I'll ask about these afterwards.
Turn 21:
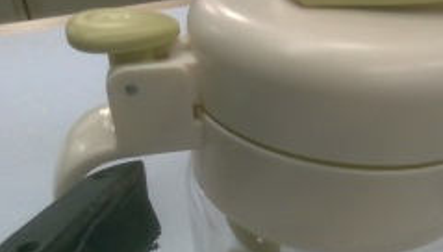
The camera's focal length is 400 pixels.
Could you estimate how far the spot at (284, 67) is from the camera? About 2.9 inches.
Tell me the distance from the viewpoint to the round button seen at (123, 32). 3.2 inches.
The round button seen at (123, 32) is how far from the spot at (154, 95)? About 0.5 inches apart.
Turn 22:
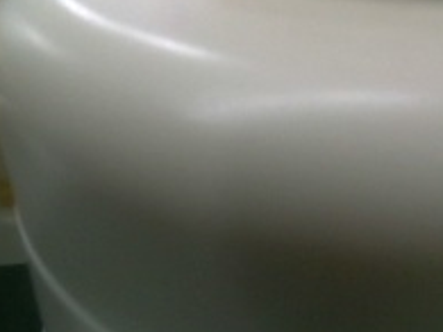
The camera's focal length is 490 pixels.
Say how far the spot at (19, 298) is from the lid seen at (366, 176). That's roughly 2.3 inches.
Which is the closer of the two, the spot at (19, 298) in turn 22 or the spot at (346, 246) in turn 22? The spot at (346, 246) in turn 22 is nearer the lens.
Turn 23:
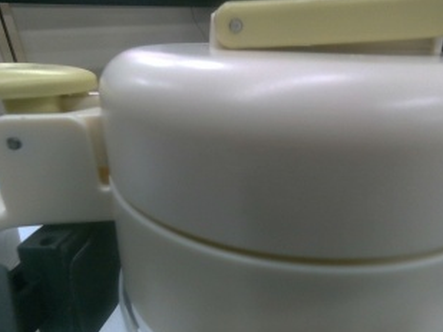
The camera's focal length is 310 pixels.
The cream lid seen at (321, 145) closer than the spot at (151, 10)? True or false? true
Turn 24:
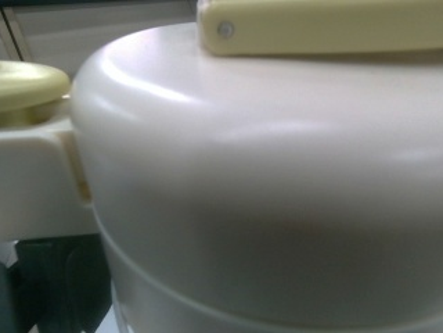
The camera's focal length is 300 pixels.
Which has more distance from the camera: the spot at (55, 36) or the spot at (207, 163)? The spot at (55, 36) is further.
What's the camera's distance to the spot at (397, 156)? I'd say 1.7 inches.
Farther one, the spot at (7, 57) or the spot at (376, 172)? The more distant is the spot at (7, 57).
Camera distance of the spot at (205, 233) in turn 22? Depth: 1.9 inches.
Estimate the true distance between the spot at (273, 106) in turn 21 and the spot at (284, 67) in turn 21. roughly 0.3 inches
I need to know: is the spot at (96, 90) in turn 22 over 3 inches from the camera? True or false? false
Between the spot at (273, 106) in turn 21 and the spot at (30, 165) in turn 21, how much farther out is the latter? Something like 6.2 inches.
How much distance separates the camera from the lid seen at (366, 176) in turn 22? 1.7 inches, roughly.
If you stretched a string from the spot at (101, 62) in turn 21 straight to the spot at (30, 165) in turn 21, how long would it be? Best guess: 5.4 inches.
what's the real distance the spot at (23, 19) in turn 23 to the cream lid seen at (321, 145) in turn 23 I get 53.7 inches.
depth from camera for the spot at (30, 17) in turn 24 Around 43.1 inches.
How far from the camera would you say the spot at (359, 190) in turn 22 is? I'd estimate 1.7 inches.
